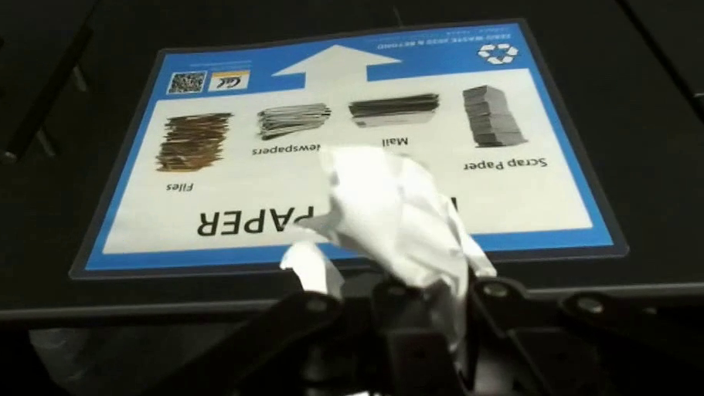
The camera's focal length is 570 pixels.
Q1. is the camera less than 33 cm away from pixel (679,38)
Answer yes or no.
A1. No.

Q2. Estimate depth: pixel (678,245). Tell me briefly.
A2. I'd say 29.1 cm.

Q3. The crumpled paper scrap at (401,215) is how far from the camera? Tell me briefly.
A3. Roughly 15.3 cm.

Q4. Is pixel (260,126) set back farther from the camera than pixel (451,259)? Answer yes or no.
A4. Yes.

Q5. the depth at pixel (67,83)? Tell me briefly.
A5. 43.7 cm, roughly.

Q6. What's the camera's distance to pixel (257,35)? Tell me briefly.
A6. About 46.5 cm.

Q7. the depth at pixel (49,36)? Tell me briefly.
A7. Pixel (49,36) sits about 49.8 cm away.

